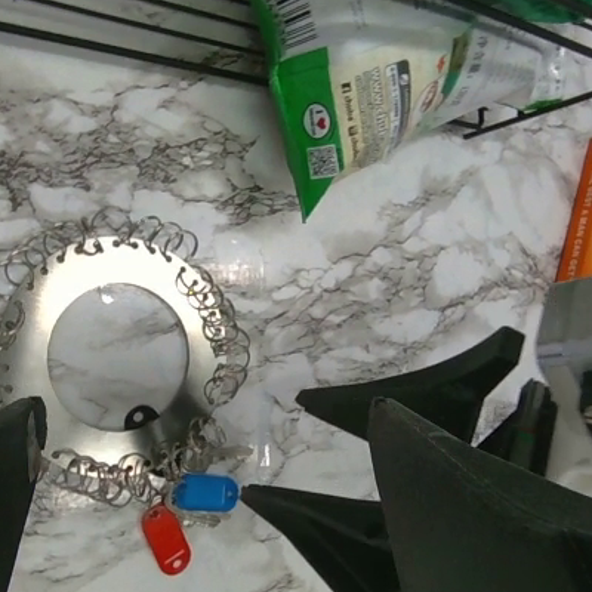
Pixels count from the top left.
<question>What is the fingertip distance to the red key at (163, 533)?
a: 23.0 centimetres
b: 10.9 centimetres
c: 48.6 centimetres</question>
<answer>a</answer>
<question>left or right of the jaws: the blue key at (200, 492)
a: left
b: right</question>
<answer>a</answer>
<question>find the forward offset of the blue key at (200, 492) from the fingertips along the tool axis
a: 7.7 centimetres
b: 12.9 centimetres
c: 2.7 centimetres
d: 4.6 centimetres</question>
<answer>a</answer>
